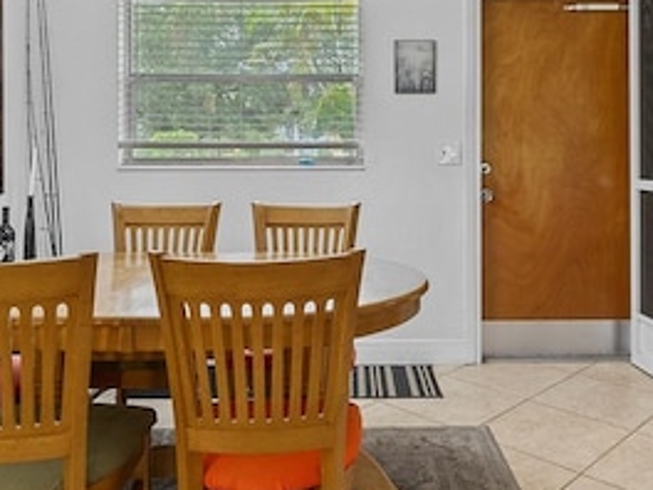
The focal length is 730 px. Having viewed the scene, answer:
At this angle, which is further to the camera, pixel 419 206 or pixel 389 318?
pixel 419 206

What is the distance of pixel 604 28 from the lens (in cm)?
398

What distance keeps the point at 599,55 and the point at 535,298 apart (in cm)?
144

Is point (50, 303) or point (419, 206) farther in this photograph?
point (419, 206)

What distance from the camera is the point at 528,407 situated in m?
3.44

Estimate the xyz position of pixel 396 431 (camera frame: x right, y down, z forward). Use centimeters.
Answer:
(30, 77, 317)

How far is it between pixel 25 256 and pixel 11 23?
1.24 m

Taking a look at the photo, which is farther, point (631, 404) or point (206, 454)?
point (631, 404)

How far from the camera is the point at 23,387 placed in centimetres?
160

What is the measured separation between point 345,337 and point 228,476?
411mm

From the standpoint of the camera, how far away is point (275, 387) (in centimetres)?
159

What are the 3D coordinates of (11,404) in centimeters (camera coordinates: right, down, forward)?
(-65, 32, 159)

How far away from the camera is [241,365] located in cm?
158

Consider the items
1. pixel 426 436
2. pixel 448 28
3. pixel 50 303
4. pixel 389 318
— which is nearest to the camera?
pixel 50 303

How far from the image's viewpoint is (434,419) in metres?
3.31

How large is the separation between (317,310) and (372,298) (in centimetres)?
43

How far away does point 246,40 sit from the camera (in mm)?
3953

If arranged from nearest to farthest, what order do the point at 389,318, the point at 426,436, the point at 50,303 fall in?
the point at 50,303 < the point at 389,318 < the point at 426,436

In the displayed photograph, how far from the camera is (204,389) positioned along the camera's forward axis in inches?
63.3

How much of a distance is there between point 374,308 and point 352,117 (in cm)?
229

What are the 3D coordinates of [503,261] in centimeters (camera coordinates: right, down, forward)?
(103, 8, 420)

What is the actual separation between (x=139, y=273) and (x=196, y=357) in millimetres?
898

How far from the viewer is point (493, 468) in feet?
9.16
